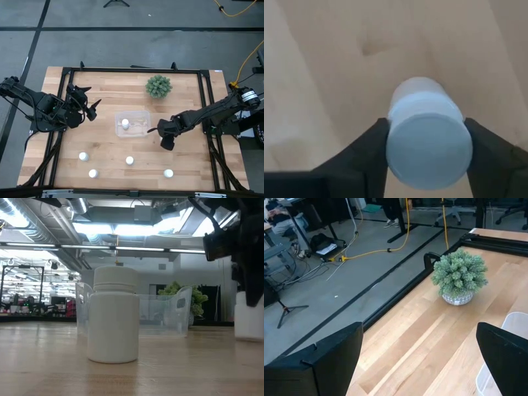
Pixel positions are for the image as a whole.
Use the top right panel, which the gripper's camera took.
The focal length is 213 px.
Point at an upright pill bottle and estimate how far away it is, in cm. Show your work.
Location: (427, 136)
Edges: (389, 131), (470, 135)
Apparent span = √((470 - 389)² + (135 - 131)²) = 81 px
Physical span ≈ 3.2 cm
Depth = focal length · physical span / apparent span = 213 · 3.2 / 81 = 8.4 cm
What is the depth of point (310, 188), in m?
0.038
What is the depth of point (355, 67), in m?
0.166
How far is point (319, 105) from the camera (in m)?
0.178
